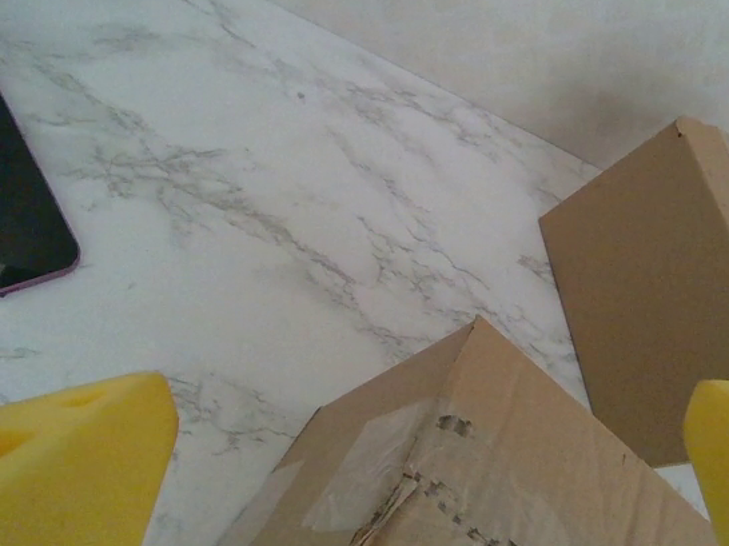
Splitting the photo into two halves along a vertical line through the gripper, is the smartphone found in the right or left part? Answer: left
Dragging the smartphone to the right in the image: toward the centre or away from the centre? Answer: toward the centre
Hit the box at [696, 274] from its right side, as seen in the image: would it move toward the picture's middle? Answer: yes
